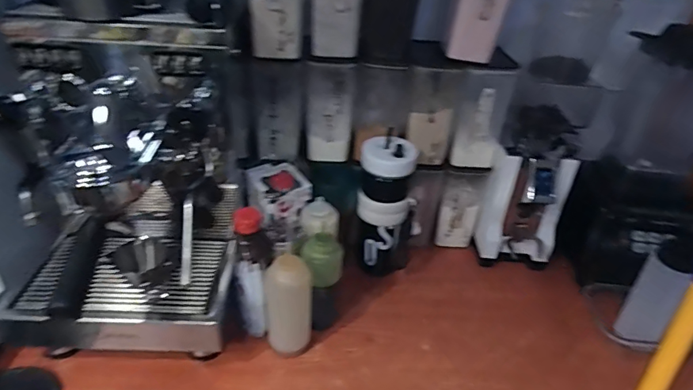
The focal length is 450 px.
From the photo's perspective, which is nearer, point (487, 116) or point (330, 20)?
point (330, 20)

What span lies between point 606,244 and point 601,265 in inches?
1.97

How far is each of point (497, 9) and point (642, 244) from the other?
0.450m

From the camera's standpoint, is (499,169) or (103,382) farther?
(499,169)

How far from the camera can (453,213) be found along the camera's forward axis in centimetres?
84.1

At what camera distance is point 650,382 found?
483 mm

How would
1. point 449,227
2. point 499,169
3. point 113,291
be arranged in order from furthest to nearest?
point 449,227, point 499,169, point 113,291

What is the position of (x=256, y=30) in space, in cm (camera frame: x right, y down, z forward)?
(-13.0, -23.8, 65.4)

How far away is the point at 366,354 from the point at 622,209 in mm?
498

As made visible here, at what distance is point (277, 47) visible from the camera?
662 millimetres

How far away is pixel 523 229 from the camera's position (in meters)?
0.811

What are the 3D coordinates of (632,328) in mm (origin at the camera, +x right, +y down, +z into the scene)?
(431, 202, 683)

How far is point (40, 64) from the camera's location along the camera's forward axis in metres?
0.584

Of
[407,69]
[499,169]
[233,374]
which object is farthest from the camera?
[499,169]

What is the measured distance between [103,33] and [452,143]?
1.767 ft

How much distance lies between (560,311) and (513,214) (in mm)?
175

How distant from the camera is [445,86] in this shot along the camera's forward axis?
2.337 feet

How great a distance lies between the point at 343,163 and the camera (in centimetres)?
79.0

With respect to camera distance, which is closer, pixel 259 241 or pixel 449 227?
pixel 259 241

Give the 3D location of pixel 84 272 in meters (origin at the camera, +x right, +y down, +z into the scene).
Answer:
(-0.261, 0.077, 0.451)

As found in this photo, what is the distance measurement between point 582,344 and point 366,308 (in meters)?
0.336

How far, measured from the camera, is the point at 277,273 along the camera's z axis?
1.944 ft

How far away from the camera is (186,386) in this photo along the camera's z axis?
0.610 metres
